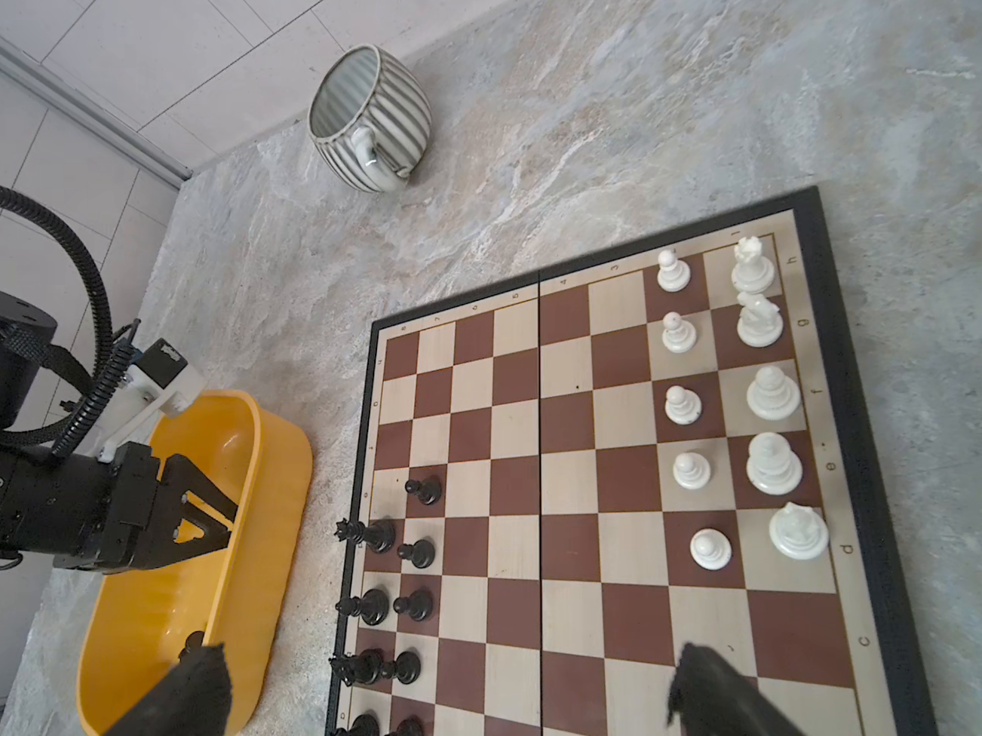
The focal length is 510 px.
Input: Which way should the gripper drift, left or right, to steer clear of the yellow tray at pixel (230, 424)?
A: right
B: left
Output: A
Input: One statement says the yellow tray at pixel (230, 424) is right of the image centre; another says it is left. Which should be accepted, the first or the second?
A: the second
B: the first
Output: A
